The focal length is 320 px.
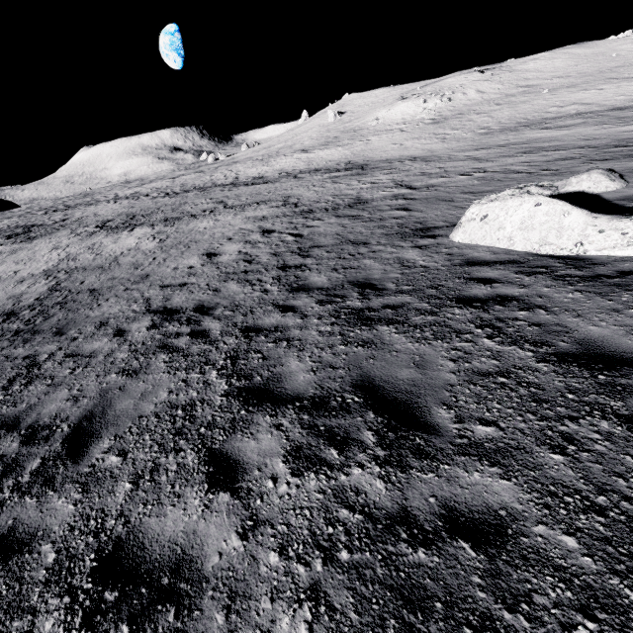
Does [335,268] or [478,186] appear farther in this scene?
[478,186]

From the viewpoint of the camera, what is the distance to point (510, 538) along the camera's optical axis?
2.23 meters

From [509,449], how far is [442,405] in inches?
30.2

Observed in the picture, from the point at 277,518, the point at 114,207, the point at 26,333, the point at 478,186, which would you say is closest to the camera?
the point at 277,518

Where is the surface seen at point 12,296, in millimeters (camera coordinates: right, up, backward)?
(-12800, 853, -13320)

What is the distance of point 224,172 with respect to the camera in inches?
2051

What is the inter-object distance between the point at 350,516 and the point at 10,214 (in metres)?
95.7

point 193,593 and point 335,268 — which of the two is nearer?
point 193,593

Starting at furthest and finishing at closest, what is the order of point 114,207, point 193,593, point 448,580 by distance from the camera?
point 114,207 → point 193,593 → point 448,580

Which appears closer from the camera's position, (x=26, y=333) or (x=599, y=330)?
(x=599, y=330)

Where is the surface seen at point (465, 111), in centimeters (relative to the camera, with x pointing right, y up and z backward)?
(2005, 2764, -4262)

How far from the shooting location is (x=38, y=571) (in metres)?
2.67

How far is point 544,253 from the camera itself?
7094 millimetres

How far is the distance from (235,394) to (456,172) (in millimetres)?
20322

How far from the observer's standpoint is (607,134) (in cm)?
2144

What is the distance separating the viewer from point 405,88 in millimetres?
66812

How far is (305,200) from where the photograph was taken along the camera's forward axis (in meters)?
20.4

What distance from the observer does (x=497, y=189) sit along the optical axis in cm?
1405

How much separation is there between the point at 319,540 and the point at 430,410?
173 cm

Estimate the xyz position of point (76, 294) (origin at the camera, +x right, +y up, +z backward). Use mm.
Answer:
(-8910, 827, -11758)

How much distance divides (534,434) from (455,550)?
1.39 meters

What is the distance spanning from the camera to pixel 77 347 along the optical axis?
7.23 metres

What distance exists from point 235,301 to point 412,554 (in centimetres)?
680
